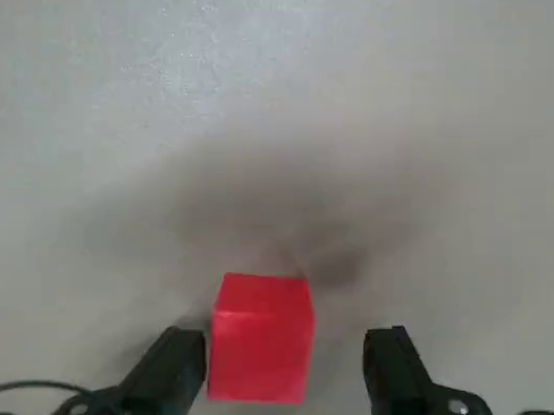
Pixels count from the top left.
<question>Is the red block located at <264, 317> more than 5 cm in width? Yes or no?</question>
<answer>No</answer>
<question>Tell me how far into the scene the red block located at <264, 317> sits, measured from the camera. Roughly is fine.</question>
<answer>0.13 m</answer>
